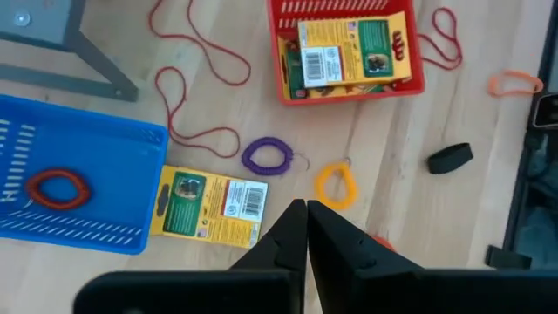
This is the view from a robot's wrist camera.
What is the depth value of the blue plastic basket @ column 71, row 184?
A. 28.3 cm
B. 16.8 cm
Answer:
A. 28.3 cm
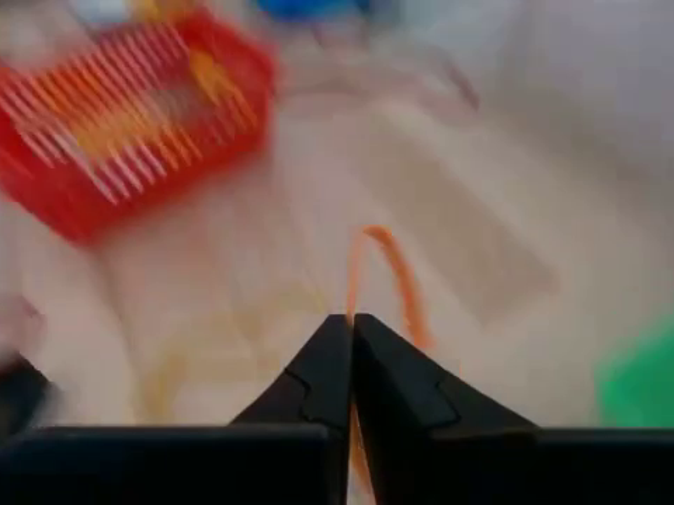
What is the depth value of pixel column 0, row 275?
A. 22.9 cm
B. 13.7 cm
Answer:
A. 22.9 cm
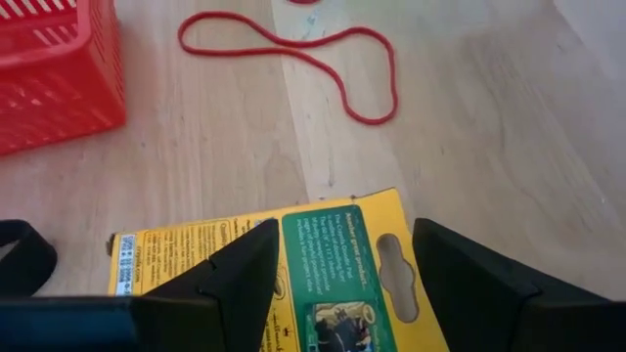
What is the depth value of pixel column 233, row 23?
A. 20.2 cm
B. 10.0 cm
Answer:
A. 20.2 cm
